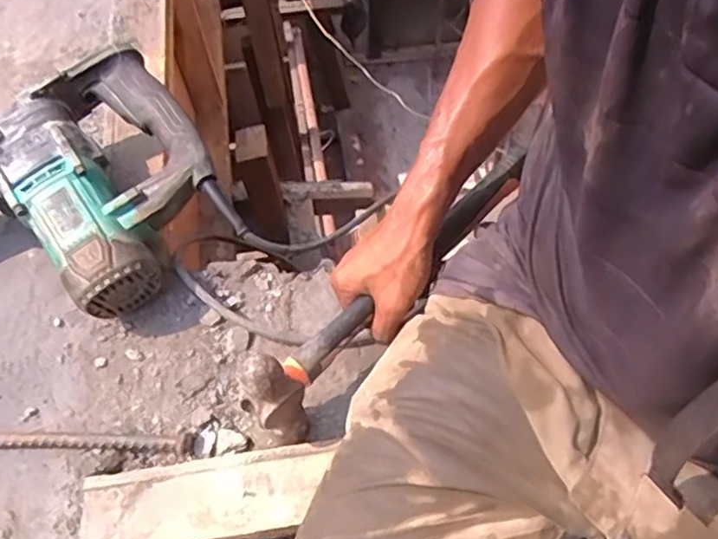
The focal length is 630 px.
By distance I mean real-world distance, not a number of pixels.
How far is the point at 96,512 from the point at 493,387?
13.54 inches

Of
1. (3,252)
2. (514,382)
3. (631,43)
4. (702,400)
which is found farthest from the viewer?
(3,252)

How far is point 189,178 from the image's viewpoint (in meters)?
0.601

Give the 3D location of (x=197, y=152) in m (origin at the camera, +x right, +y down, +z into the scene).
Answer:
(-0.155, -0.111, 0.610)

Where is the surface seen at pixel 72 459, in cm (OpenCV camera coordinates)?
(-25.1, 16.7, 54.2)

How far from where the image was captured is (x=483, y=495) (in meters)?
0.416

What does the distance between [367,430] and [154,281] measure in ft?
0.896

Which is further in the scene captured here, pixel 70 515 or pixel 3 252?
pixel 3 252

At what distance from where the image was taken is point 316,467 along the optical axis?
20.59 inches

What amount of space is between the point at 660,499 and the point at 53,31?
84.6cm

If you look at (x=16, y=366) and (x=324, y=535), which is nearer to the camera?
(x=324, y=535)

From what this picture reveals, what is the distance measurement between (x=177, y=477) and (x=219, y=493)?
0.040 meters

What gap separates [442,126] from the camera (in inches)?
19.44

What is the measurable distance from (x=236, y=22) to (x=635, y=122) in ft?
4.723

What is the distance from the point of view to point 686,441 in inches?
11.34

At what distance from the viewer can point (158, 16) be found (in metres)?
0.824

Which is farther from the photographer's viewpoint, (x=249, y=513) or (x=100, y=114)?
(x=100, y=114)

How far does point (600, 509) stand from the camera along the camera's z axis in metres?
0.380

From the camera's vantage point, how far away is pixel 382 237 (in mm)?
514

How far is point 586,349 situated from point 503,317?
6.9 centimetres

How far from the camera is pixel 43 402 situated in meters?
0.578

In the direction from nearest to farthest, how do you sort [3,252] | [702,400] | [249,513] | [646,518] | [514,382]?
[702,400] → [646,518] → [514,382] → [249,513] → [3,252]

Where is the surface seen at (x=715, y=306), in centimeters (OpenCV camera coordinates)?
(14.9, 1.6, 25.9)
